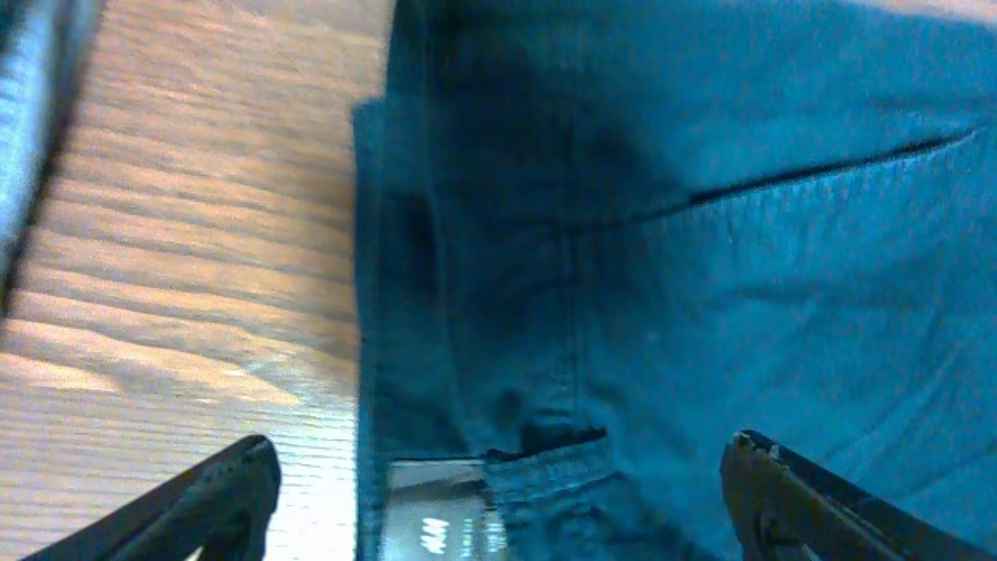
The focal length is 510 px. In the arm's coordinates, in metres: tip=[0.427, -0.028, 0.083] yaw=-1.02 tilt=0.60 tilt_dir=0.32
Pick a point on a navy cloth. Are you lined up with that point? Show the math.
Navy cloth: at (676, 181)
Spot straight below the gripper: (458, 403)
Error right in the picture ≈ 0.086 m
Error up in the picture ≈ 0.089 m
Picture right, in the arm's axes = (cos(yaw), sin(yaw)) = (cos(-1.02), sin(-1.02)) = (0.523, -0.852)
Picture up, in the arm's axes = (-sin(yaw), cos(yaw)) = (0.852, 0.523)
Move = error right · picture right + error up · picture up = 0.086 · (0.523, -0.852) + 0.089 · (0.852, 0.523) = (0.121, -0.027) m
Target = tip + move = (0.427, -0.028) + (0.121, -0.027) = (0.548, -0.055) m
Distance to move = √(0.121² + (-0.027)²) = 0.124 m
Lined up (within 0.02 m)? 0.124 ≥ 0.02, so no
